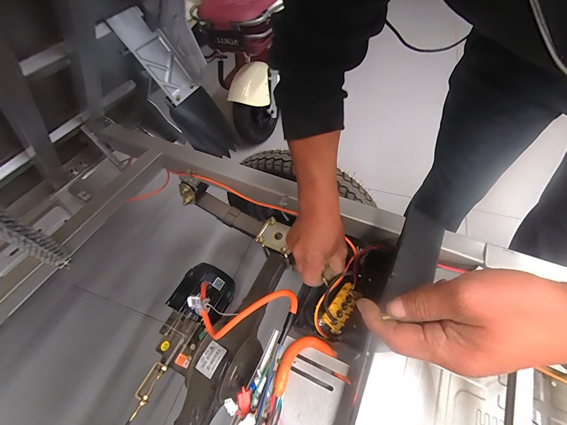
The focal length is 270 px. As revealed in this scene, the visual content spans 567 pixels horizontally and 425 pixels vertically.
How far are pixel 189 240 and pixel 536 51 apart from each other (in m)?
1.181

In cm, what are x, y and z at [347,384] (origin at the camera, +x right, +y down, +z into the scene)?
(9.4, 25.6, 39.6)

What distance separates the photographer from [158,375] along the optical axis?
59.9cm

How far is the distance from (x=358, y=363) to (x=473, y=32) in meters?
0.594

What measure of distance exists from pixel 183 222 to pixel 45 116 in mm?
643

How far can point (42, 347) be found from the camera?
103.4 cm

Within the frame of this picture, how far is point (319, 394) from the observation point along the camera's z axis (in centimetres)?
39.6

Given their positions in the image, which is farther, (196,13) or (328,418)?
(196,13)

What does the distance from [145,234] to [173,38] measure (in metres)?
0.881

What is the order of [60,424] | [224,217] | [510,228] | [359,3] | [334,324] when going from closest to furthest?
[359,3] < [334,324] < [224,217] < [60,424] < [510,228]

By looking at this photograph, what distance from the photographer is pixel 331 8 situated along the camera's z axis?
1.015 feet

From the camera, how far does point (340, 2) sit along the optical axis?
306 millimetres

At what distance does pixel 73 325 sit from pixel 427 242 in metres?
1.376

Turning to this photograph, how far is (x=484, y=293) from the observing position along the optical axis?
17.9 cm

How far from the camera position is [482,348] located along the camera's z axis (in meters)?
0.177

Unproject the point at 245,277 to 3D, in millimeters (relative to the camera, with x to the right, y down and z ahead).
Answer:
(-148, 251, 1032)

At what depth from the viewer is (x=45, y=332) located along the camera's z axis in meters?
1.038

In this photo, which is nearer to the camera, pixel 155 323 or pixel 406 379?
pixel 406 379

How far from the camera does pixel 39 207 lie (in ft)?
2.678

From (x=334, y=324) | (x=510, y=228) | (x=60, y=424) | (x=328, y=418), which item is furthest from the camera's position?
(x=510, y=228)

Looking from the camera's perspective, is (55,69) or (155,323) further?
(155,323)

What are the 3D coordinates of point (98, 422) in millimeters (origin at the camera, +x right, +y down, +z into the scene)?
(-558, 631, 804)

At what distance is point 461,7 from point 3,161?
0.988 m
